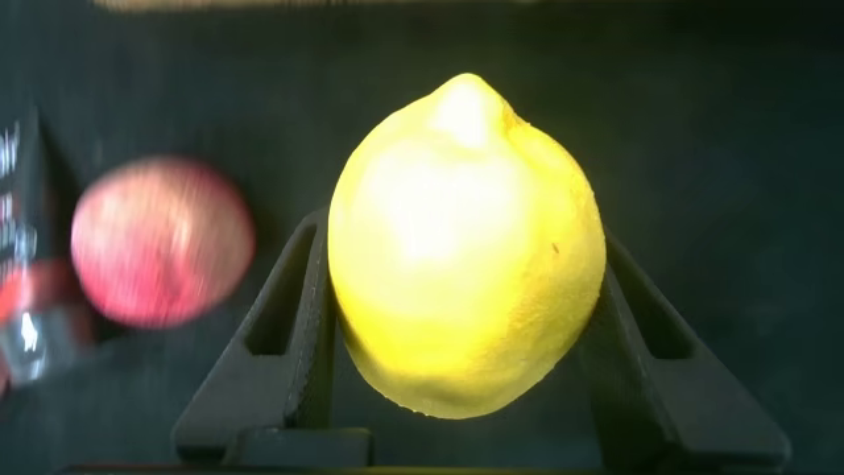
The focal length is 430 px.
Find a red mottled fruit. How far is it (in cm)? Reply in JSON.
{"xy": [162, 238], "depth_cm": 17.1}
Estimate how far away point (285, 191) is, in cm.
22.0
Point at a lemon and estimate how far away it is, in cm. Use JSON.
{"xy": [467, 251], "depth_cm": 7.7}
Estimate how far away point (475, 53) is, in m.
0.194
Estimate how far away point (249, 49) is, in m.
0.201
